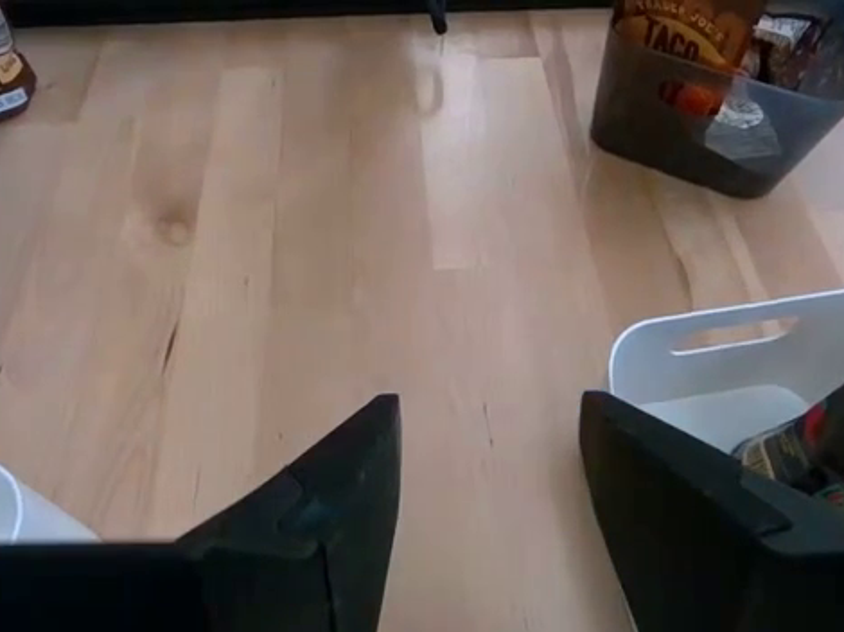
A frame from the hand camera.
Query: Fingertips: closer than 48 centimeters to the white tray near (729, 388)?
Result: yes
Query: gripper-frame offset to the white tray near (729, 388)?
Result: right by 13.9 centimeters, then down by 7.9 centimeters, then forward by 16.7 centimeters
